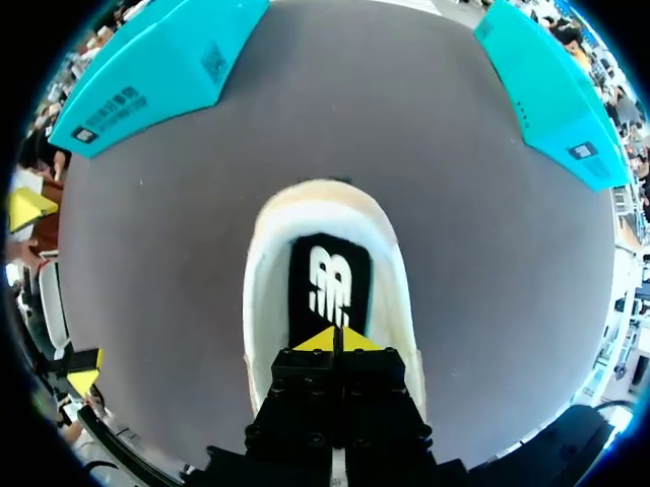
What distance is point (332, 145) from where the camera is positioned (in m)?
0.181

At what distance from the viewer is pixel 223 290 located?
0.586ft

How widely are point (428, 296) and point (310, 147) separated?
6.98 inches

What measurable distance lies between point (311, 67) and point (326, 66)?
1.8 centimetres

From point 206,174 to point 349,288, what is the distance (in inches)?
7.01

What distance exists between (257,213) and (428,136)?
0.607ft

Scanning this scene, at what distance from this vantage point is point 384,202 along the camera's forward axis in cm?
18.4

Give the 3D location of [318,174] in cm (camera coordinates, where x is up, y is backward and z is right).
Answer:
(6.7, -18.1, -1.8)

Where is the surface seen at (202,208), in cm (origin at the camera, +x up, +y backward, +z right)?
(4.0, -17.7, -13.4)

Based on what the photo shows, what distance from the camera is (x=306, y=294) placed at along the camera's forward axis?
13.8 cm

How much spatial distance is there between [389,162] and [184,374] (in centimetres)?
33.4

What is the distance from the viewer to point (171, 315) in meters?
0.176

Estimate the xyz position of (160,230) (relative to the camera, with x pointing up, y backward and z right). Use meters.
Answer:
(0.021, -0.174, -0.196)

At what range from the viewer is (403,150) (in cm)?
18.4

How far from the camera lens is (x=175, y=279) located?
176 mm

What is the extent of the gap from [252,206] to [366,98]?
6.28 inches

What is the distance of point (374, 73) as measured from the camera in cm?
18.3

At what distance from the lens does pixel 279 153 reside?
0.588ft
